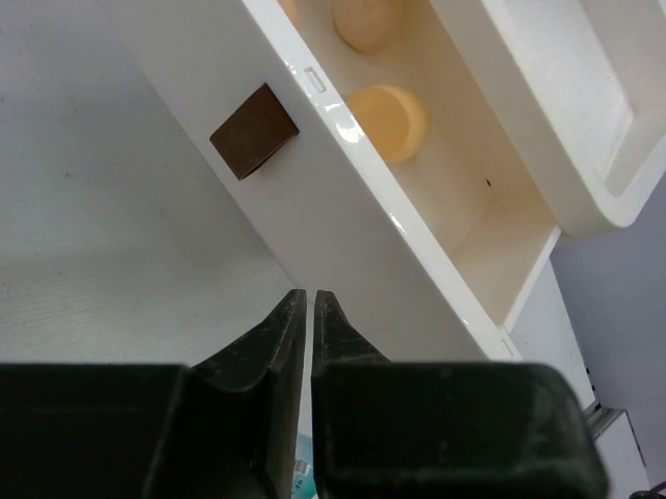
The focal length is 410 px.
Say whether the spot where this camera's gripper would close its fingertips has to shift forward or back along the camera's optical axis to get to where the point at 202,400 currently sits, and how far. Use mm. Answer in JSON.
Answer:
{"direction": "back", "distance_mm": 110}

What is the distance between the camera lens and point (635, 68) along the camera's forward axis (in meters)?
0.29

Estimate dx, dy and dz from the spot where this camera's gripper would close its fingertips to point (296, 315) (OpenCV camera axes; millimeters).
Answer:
(-3, 1, -35)

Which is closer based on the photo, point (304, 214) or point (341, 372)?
point (341, 372)

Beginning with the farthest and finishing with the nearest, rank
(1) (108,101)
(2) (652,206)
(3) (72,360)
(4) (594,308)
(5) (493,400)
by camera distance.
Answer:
(4) (594,308) > (2) (652,206) > (1) (108,101) > (3) (72,360) > (5) (493,400)

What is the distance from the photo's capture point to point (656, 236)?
2.019ft

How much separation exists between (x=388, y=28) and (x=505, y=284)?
6.17 inches

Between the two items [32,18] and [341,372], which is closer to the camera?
[341,372]

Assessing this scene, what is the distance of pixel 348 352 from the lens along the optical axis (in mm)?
87

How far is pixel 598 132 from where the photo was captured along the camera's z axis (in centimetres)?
24.2

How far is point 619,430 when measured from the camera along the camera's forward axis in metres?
0.66

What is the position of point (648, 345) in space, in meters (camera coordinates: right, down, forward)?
(0.514, 0.146, 0.642)

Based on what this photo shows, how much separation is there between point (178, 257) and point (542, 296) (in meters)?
0.56

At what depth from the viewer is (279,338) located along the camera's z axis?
0.10 meters

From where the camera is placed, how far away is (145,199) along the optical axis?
1.038ft

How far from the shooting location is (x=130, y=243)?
0.30 m

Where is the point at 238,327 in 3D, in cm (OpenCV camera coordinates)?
(-7.1, 6.1, 33.5)

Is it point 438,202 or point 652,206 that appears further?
point 652,206

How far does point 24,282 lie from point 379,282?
0.23 metres

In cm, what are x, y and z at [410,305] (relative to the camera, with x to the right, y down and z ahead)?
(3.3, 2.0, 15.8)

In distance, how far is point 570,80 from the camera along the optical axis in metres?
0.24

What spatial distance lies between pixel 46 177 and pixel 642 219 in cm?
76.6

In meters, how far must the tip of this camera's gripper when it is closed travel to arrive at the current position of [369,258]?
0.03

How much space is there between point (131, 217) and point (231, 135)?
192 millimetres

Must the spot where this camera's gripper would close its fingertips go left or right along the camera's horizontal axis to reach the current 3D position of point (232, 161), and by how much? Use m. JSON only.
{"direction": "left", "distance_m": 0.030}

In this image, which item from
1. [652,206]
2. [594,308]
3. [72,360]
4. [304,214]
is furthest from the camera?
[594,308]
